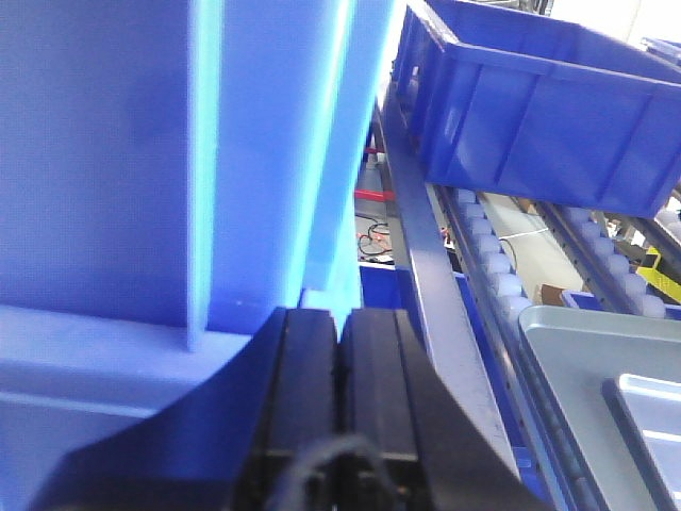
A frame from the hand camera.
**Question:** Q: distance between the steel rail near (x=426, y=267) and the blue bin wall near (x=108, y=160) (centimeters)? Format: JSON
**Answer:** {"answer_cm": 39.8}

**Question:** Q: distance between pixel (x=614, y=215) and pixel (x=182, y=448) (centimeters)? Format: JSON
**Answer:** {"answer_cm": 77.2}

**Question:** Q: distance between pixel (x=276, y=205) and pixel (x=676, y=456) (centimeters)? Format: JSON
**Answer:** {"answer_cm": 39.7}

**Question:** Q: distance between pixel (x=211, y=314) and pixel (x=540, y=124) (centimeters)? Format: JSON
**Answer:** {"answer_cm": 55.7}

